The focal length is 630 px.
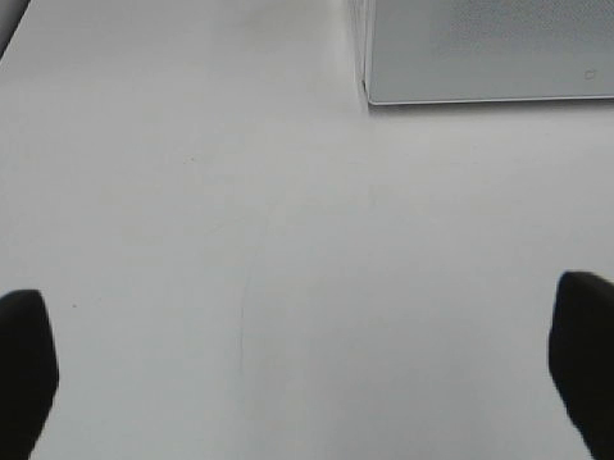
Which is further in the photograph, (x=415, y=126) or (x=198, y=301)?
(x=415, y=126)

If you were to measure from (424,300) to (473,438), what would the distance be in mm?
92

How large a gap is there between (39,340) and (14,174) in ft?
1.440

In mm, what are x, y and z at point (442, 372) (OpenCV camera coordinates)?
(82, 86, 390)

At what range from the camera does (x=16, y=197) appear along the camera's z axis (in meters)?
0.493

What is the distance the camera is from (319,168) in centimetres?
50.1

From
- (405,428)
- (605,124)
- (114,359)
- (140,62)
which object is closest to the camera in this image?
(405,428)

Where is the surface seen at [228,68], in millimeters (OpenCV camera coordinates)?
(-73, -151, 585)

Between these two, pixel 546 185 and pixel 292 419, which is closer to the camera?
pixel 292 419

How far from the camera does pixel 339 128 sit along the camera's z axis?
0.528 meters

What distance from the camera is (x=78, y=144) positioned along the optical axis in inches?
20.82

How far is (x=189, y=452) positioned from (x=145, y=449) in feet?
0.083

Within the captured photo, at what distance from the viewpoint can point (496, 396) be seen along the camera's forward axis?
38.0cm

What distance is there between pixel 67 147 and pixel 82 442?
25.5 cm

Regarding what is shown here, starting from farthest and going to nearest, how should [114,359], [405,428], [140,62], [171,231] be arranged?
1. [140,62]
2. [171,231]
3. [114,359]
4. [405,428]

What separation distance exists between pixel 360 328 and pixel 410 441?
2.96 inches

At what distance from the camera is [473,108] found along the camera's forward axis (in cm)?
53.7

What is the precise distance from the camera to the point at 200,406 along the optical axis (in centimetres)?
38.2

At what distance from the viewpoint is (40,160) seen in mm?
518

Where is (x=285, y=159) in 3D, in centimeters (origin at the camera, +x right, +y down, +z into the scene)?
(-1.8, -5.7, 50.9)

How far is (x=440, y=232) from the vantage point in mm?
456

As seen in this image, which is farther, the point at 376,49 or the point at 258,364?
the point at 376,49

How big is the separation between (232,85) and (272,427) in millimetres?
319
